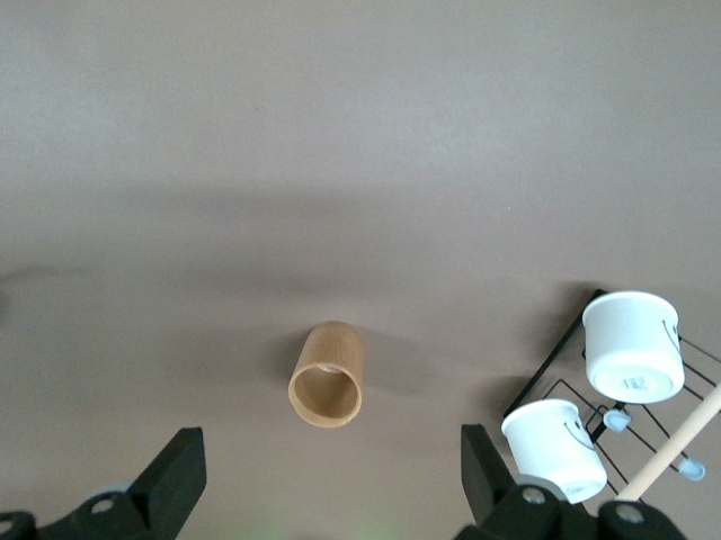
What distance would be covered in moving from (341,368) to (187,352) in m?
0.266

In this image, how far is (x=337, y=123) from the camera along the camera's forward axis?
0.527 meters

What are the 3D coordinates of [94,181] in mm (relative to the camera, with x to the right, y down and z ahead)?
(-344, -115, 553)

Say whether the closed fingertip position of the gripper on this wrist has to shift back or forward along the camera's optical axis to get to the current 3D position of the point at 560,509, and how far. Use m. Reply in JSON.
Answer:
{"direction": "back", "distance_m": 0.063}

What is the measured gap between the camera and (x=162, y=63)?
0.514m

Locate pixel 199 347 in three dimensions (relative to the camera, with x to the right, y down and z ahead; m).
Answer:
(-0.229, 0.106, 0.610)

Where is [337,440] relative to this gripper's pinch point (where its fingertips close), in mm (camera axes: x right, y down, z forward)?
(-28, 191, 481)

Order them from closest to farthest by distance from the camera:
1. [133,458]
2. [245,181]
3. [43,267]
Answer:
[245,181] → [43,267] → [133,458]

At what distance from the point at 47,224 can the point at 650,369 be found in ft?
2.408

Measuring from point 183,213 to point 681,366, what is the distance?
1.945 ft

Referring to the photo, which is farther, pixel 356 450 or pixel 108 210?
pixel 356 450

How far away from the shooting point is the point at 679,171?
1.735ft

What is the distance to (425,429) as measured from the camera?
635mm

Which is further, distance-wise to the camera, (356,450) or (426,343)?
(356,450)

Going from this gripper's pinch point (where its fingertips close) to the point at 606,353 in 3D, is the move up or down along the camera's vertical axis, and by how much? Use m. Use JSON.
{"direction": "down", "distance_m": 0.026}

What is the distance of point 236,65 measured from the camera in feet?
1.681

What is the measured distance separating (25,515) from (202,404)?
1.884ft

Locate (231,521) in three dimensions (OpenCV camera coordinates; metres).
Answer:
(-0.210, 0.399, 0.689)

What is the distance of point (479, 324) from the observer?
0.590m

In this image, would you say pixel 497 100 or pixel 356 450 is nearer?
pixel 497 100

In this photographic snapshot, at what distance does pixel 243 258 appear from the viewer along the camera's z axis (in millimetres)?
574

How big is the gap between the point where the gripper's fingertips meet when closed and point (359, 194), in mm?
415

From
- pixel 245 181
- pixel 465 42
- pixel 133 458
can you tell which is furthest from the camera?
pixel 133 458

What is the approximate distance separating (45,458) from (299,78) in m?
0.683

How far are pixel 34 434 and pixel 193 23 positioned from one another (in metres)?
0.637

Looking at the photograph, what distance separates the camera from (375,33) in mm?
499

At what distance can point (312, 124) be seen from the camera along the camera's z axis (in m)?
0.527
